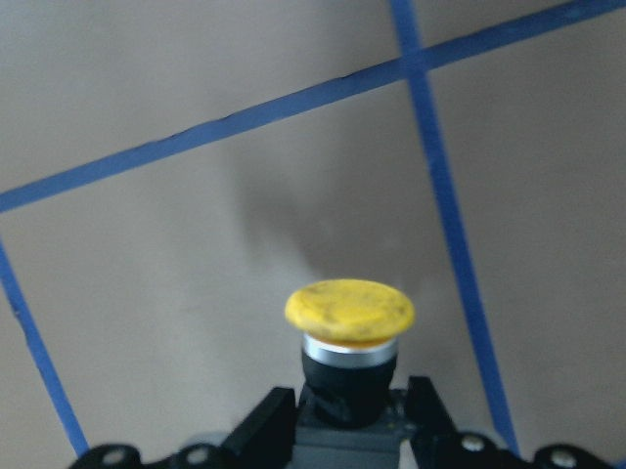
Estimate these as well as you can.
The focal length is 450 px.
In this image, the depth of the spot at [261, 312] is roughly 243 mm.
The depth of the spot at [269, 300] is 241 mm.
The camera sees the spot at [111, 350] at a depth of 254 mm.
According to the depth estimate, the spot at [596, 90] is 208 mm from the camera.
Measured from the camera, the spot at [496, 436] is 246 mm away.
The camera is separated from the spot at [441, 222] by 226 mm.
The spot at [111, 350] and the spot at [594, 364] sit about 260 mm from each other.
